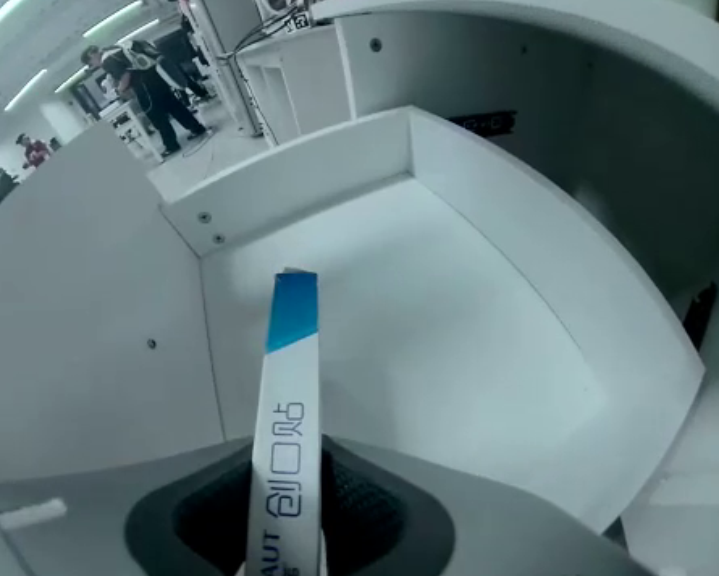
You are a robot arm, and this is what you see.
[request] Camera-wise, the spot at (332, 131) or the spot at (375, 364), which is closer?
[reply] the spot at (375, 364)
[request] Camera-wise, the spot at (134, 127) or the spot at (480, 389), which is closer?
[reply] the spot at (480, 389)
[request] Camera-wise, the spot at (183, 162) or the spot at (202, 135), which is closer?
[reply] the spot at (183, 162)
[request] the depth at the spot at (206, 133)?
[reply] 2.22 m
